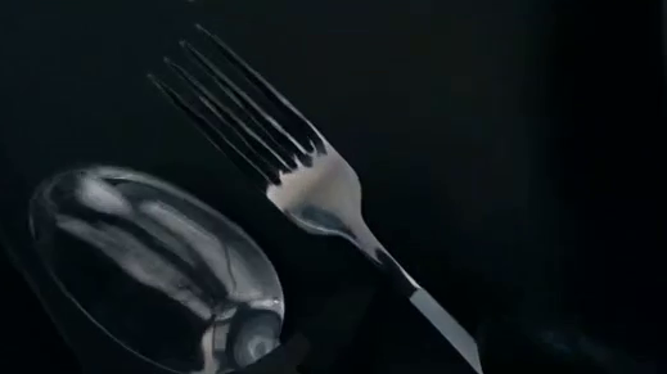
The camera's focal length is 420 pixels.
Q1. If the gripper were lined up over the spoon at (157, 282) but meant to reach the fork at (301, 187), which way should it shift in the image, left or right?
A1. Right

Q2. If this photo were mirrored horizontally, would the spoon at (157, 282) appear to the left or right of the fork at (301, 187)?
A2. Right

